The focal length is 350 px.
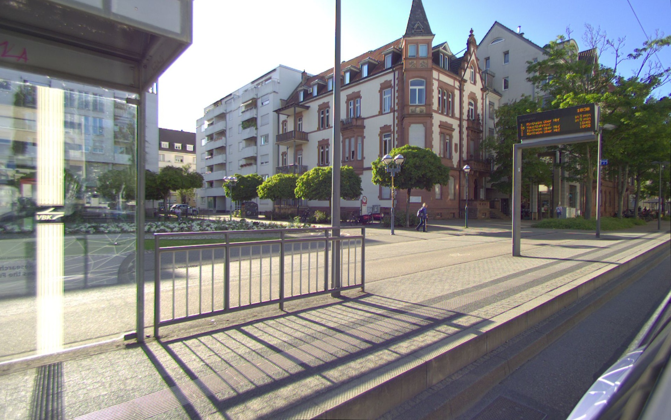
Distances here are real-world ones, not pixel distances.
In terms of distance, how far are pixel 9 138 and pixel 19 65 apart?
4907 centimetres

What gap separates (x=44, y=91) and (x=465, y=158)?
1395 inches

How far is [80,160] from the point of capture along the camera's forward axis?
4275cm

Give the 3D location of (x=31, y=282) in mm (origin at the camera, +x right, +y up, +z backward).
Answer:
(-5917, -1447, -6846)

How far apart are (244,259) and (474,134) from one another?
32259 mm

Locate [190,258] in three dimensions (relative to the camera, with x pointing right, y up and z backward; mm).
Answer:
(-3927, -1407, -9674)

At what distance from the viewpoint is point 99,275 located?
7.63 meters

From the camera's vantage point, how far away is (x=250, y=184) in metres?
40.1

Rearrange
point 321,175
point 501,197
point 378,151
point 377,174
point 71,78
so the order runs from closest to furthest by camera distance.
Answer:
1. point 71,78
2. point 377,174
3. point 321,175
4. point 378,151
5. point 501,197

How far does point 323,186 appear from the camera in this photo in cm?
2659

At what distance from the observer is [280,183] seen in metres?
33.6

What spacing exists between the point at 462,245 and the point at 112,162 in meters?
47.1

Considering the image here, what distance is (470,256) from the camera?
8714 millimetres

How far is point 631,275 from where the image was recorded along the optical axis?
687cm

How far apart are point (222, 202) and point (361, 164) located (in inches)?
1459

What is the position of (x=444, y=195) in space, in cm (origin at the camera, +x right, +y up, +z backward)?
(1054, 97, -3235)

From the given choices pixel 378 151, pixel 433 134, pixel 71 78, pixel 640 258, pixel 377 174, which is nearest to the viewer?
pixel 71 78

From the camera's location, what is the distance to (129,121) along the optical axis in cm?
4537

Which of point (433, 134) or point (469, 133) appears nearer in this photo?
point (433, 134)

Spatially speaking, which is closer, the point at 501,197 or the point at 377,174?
the point at 377,174

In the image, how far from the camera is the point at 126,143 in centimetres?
4707

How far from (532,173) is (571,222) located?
1299 cm

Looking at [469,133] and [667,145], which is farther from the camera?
[469,133]
